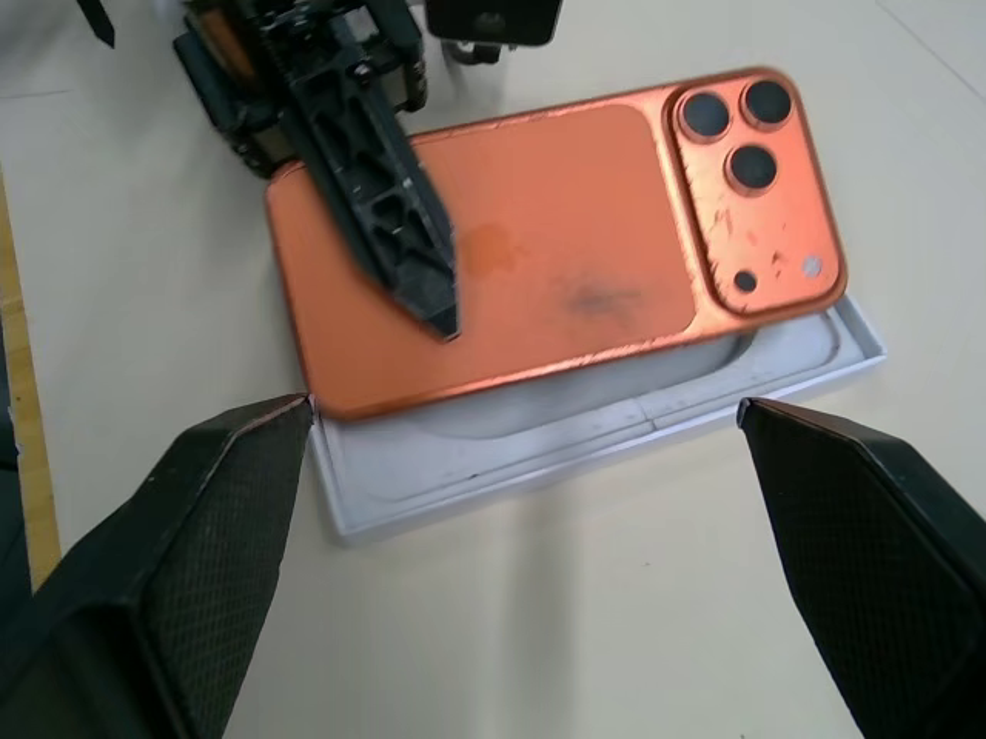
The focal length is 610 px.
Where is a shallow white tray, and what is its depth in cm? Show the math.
Pixel: (615, 424)
Endpoints: (323, 483), (861, 315)
Size in pixels = √((861 - 323)² + (483 - 315)²) = 564 px
Real size ≈ 19.0 cm
Depth = focal length × real size / size in pixels = 610 × 19.0 / 564 = 20.5 cm
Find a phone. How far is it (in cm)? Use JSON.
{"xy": [523, 233], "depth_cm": 17.2}
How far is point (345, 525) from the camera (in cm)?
18.1
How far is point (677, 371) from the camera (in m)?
0.20
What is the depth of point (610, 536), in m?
0.18
